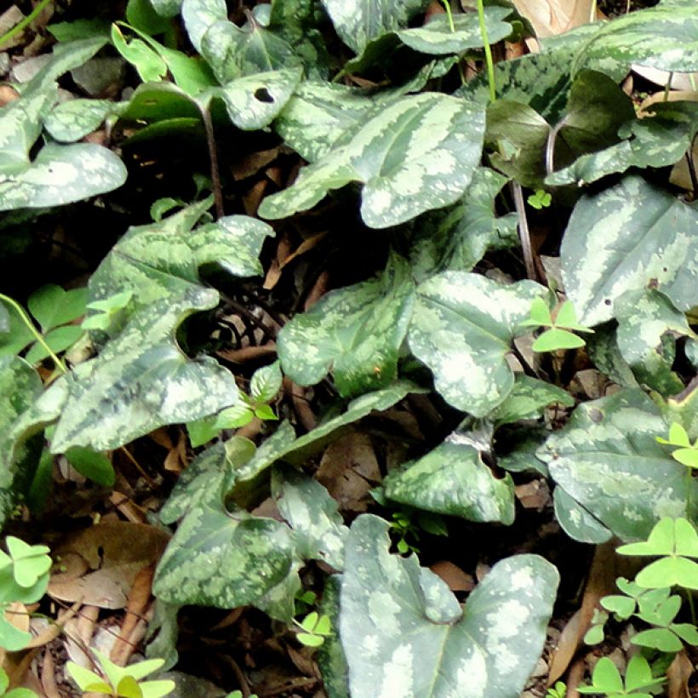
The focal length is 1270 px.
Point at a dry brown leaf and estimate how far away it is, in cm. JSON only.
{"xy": [586, 609], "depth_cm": 51.5}
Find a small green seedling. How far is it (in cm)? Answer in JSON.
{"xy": [242, 409], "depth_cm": 50.7}
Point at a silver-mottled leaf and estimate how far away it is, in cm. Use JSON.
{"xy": [396, 163], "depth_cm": 53.3}
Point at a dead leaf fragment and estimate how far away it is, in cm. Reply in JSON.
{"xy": [105, 563], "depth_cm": 54.9}
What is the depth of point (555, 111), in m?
0.59
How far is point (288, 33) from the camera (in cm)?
63.1
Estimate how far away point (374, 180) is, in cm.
52.8
